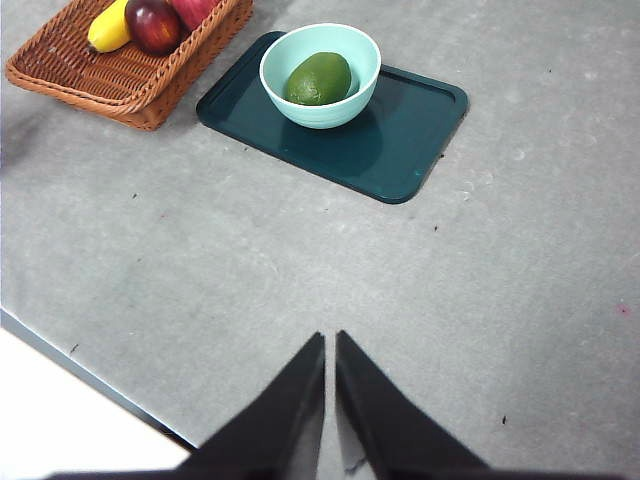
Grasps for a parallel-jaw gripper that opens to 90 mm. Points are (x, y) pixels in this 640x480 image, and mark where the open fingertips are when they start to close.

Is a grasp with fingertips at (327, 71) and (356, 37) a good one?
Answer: Yes

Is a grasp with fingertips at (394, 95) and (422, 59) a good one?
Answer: No

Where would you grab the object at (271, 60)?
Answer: [[347, 83], [389, 77]]

